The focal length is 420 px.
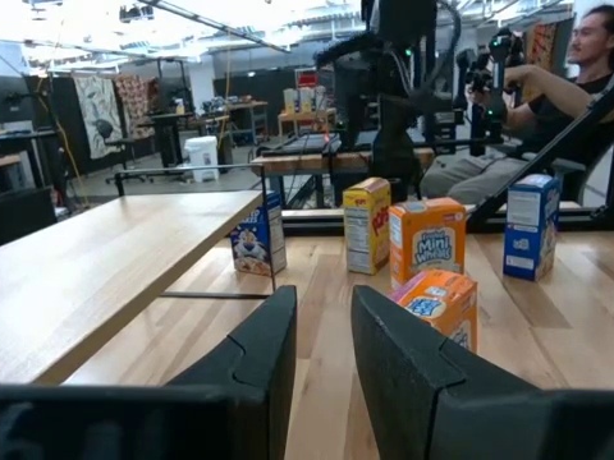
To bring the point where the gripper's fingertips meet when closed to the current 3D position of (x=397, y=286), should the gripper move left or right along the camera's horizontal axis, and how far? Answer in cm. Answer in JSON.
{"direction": "right", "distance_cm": 10.3}

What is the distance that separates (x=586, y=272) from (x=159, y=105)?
4230 millimetres

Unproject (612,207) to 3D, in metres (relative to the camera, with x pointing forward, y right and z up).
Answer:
(0.683, 0.492, 0.036)

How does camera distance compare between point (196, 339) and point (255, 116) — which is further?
point (255, 116)

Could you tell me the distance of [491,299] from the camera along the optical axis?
508 millimetres

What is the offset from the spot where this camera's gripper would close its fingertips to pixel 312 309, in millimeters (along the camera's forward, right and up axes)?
(406, 1, -79)

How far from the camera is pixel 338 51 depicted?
504 mm

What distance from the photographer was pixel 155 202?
0.49 metres

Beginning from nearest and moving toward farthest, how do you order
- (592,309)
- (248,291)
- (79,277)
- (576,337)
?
1. (79,277)
2. (576,337)
3. (592,309)
4. (248,291)

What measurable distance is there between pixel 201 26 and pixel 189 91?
649 mm

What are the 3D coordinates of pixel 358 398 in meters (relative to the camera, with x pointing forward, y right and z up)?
(0.362, 0.045, -0.147)

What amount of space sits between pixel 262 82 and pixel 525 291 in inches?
164.84

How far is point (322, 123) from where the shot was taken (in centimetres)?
227.9

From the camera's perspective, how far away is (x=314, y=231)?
78.7cm

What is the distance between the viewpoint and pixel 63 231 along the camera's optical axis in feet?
1.31

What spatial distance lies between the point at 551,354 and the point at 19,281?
458 millimetres

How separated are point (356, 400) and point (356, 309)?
0.29 m

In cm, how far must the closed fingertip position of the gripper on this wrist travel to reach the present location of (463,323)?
20.0

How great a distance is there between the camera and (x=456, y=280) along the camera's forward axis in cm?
28.7

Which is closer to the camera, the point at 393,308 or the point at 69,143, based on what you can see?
the point at 393,308

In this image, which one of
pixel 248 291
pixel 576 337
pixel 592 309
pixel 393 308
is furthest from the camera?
pixel 248 291

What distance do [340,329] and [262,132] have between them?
164.76 inches

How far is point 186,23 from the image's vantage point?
4.16 metres

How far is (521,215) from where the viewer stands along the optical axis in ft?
1.73

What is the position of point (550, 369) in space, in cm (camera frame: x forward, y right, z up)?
(37.9, 22.0, -12.7)

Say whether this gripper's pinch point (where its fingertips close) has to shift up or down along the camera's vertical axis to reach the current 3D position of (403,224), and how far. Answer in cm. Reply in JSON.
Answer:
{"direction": "up", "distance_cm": 2.6}

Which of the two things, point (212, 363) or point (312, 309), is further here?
point (312, 309)
